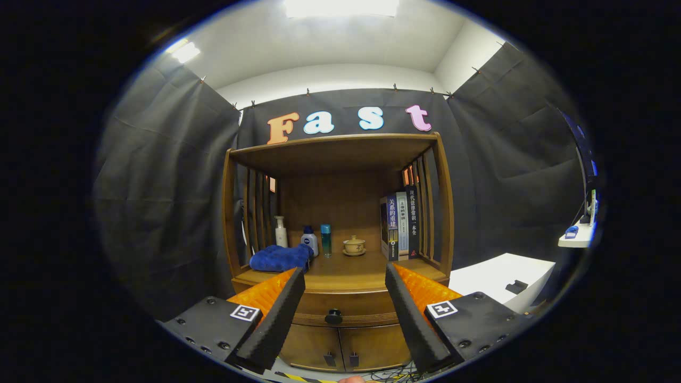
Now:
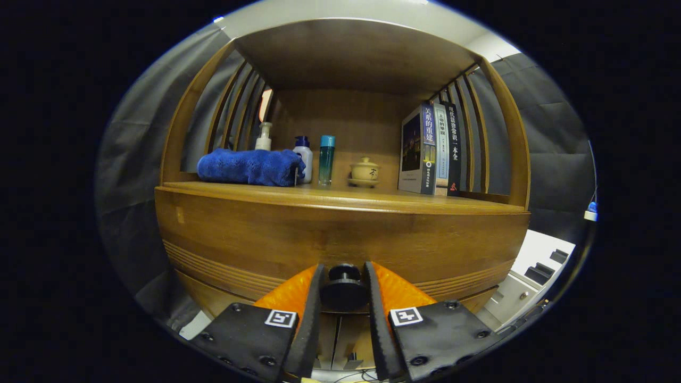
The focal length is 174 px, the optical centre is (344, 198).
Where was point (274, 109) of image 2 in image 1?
[281, 198]
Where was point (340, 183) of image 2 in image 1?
[338, 253]
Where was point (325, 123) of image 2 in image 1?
[322, 206]
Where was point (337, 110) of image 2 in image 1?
[329, 195]
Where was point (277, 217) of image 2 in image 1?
[305, 295]
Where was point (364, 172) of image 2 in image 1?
[353, 248]
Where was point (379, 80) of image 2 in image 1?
[356, 167]
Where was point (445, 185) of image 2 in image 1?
[406, 253]
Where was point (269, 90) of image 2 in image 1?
[273, 183]
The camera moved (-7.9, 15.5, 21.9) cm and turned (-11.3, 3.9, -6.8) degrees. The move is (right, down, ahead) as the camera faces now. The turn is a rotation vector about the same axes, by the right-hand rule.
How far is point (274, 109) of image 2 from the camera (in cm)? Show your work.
Match in image 1: (281, 198)
Lens distortion: too large to triangulate
Depth ~ 48.4 cm
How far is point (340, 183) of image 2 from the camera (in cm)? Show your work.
Match in image 1: (338, 253)
Lens distortion: too large to triangulate
Depth ~ 52.0 cm
